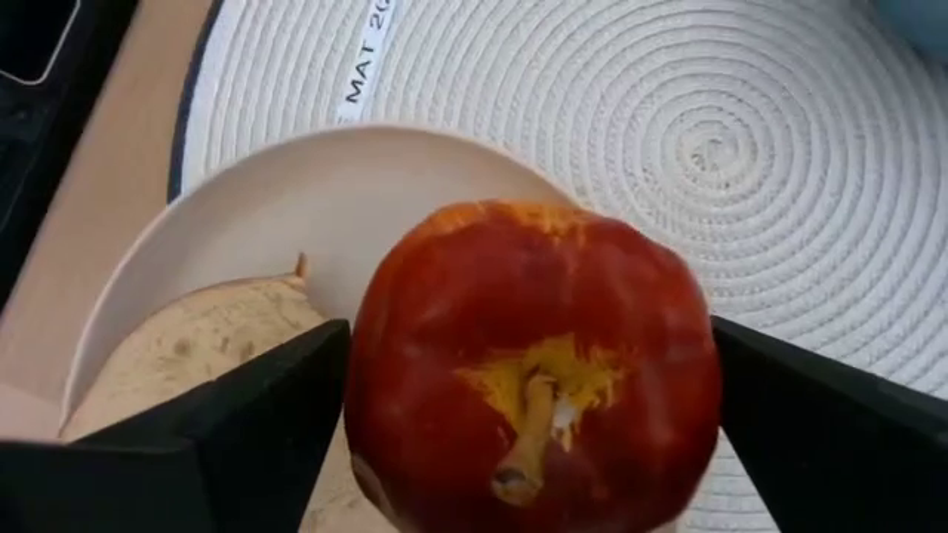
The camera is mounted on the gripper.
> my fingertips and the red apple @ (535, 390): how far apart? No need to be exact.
4 centimetres
